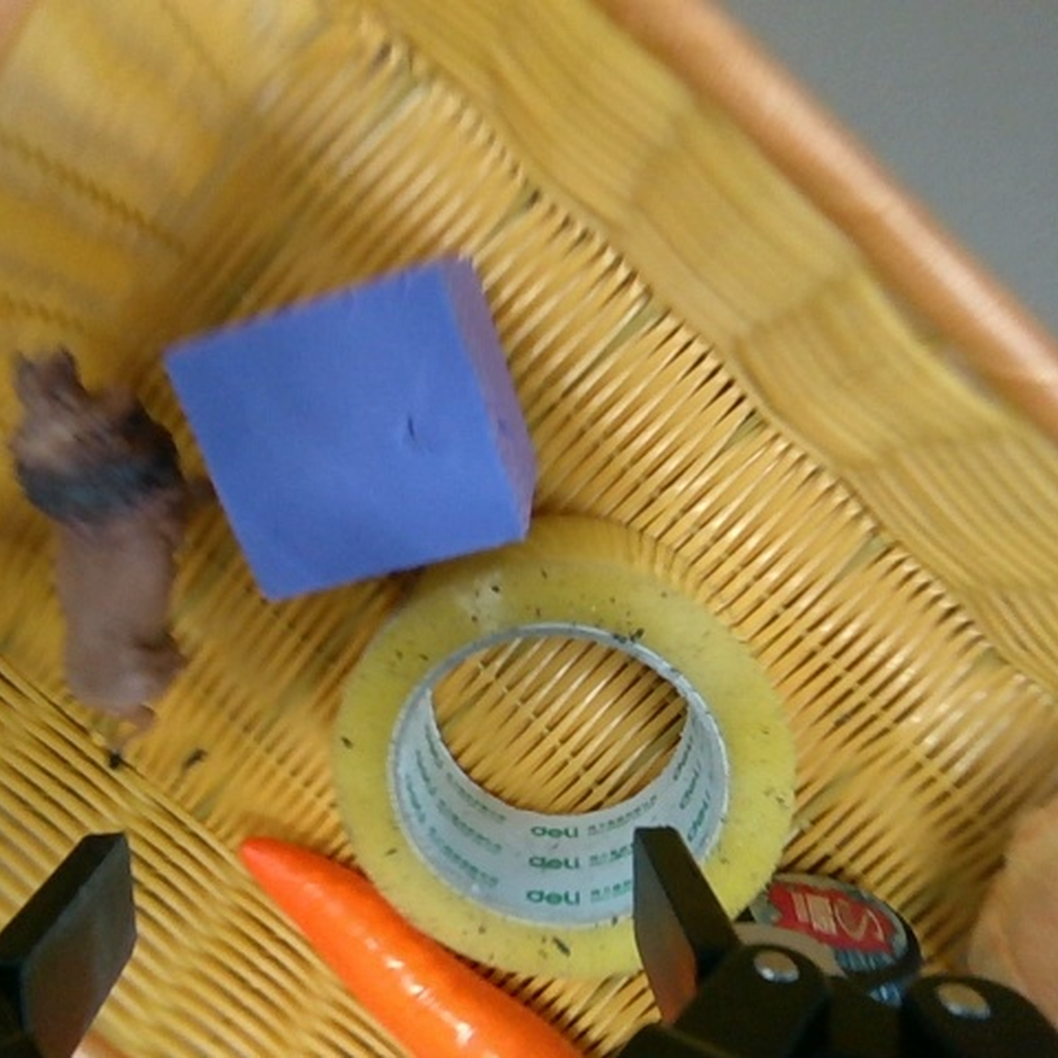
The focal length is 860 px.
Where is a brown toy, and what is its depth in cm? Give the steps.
Pixel: (102, 530)
Edge pixels: (69, 350), (158, 700)
Size in the image = sqrt((158 - 69)**2 + (700 - 350)**2) = 361 px
Actual size ~ 9.1 cm
Distance from the camera = focal length * actual size / size in the image = 860 * 9.1 / 361 = 21.7 cm
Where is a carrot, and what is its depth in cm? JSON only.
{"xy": [395, 957], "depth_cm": 25.7}
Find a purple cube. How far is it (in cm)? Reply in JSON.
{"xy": [349, 422], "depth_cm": 17.7}
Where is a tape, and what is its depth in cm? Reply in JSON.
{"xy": [750, 759], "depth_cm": 19.1}
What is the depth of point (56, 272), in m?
0.217
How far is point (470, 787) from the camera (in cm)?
25.6
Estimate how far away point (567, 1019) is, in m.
0.268
